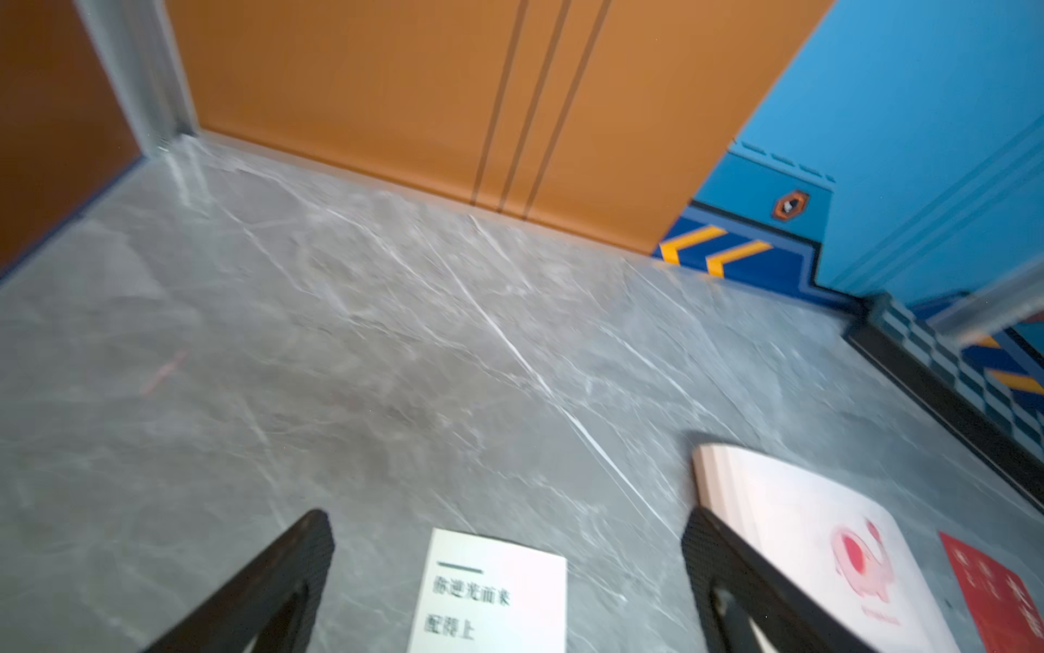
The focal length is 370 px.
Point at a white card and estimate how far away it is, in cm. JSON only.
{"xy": [491, 604], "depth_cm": 22.0}
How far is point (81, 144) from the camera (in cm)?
30.4
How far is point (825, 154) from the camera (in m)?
0.446
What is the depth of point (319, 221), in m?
0.360
